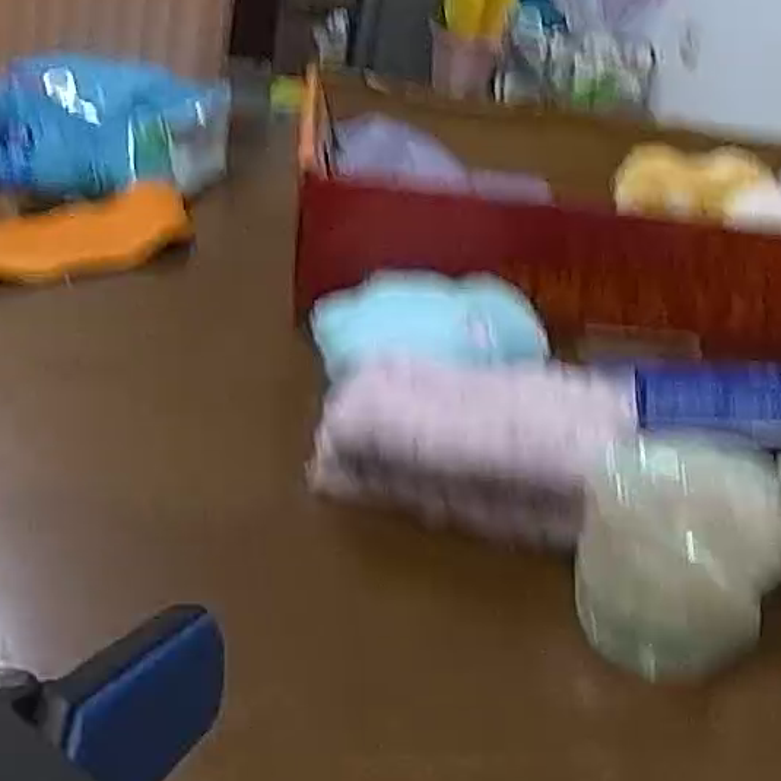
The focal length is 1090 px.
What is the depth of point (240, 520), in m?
0.32
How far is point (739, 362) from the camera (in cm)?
51.5
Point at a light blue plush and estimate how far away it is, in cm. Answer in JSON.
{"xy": [429, 326], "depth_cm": 39.9}
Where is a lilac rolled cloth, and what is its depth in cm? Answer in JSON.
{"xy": [466, 450], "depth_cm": 32.7}
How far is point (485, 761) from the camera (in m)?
0.25
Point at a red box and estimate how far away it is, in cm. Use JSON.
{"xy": [626, 267], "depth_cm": 48.1}
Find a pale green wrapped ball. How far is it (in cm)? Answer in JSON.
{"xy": [678, 559], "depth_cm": 27.9}
